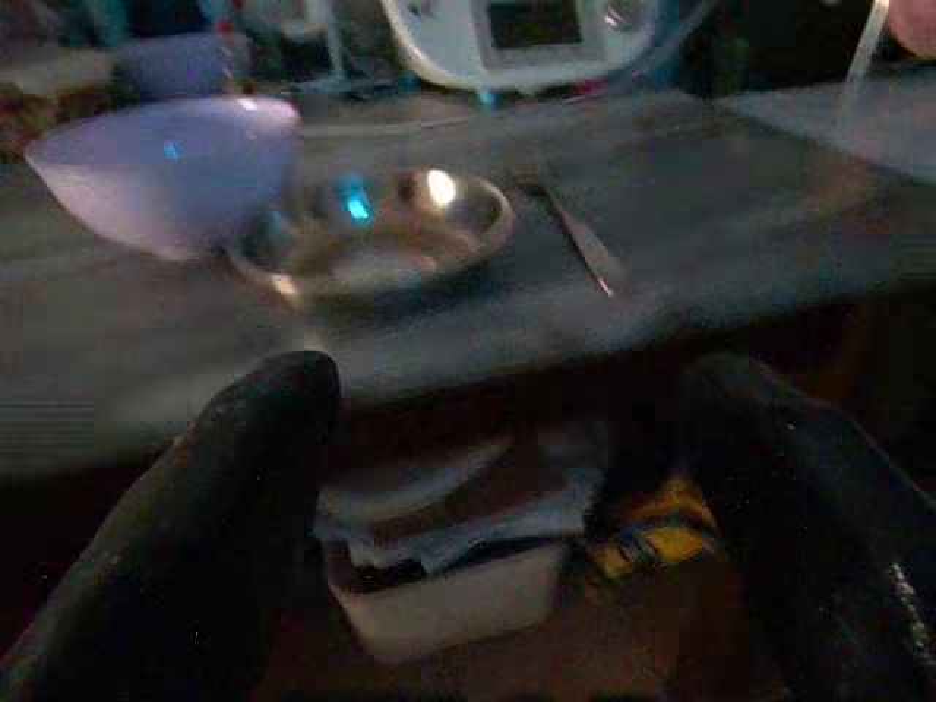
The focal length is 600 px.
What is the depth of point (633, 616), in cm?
88.0
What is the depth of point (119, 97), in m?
0.595
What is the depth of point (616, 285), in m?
0.288
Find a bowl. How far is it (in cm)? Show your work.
Position in the image: (167, 179)
Edge pixels: (52, 193), (285, 169)
Size in pixels = √((285 − 52)² + (193 − 169)²) = 234 px
Real size ≈ 11.8 cm
Depth = focal length × real size / size in pixels = 600 × 11.8 / 234 = 30.3 cm
